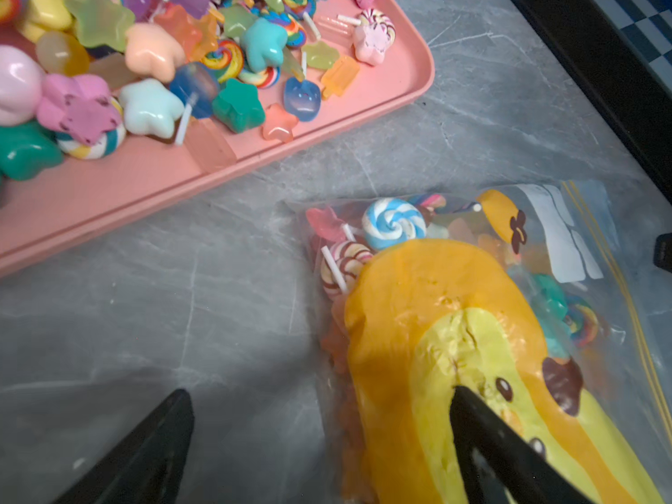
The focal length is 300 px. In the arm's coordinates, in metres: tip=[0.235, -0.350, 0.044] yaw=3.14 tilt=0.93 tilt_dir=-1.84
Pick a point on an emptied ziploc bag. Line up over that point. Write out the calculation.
Emptied ziploc bag: at (477, 291)
Where the gripper would land: (303, 398)
Gap right in the picture ≈ 0.055 m
Gap up in the picture ≈ 0.034 m
Picture right, in the arm's axes = (cos(yaw), sin(yaw)) = (cos(3.14), sin(3.14)) = (-1.000, 0.002)
Picture up, in the arm's axes = (-sin(yaw), cos(yaw)) = (-0.002, -1.000)
Move = gap right · picture right + gap up · picture up = 0.055 · (-1.000, 0.002) + 0.034 · (-0.002, -1.000) = (-0.055, -0.034) m
Target = tip + move = (0.235, -0.350) + (-0.055, -0.034) = (0.180, -0.384) m
Length of the move = √((-0.055)² + (-0.034)²) = 0.065 m
Lined up to begin with (within 0.02 m)? 0.065 ≥ 0.02, so no
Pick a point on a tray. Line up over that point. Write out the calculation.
Tray: at (83, 197)
Where the gripper would land: (303, 398)
Gap right in the picture ≈ -0.087 m
Gap up in the picture ≈ 0.065 m
Picture right, in the arm's axes = (cos(yaw), sin(yaw)) = (cos(3.14), sin(3.14)) = (-1.000, 0.002)
Picture up, in the arm's axes = (-sin(yaw), cos(yaw)) = (-0.002, -1.000)
Move = gap right · picture right + gap up · picture up = -0.087 · (-1.000, 0.002) + 0.065 · (-0.002, -1.000) = (0.087, -0.065) m
Target = tip + move = (0.235, -0.350) + (0.087, -0.065) = (0.322, -0.415) m
Length of the move = √(0.087² + (-0.065)²) = 0.109 m
Lined up to begin with (within 0.02 m)? 0.109 ≥ 0.02, so no
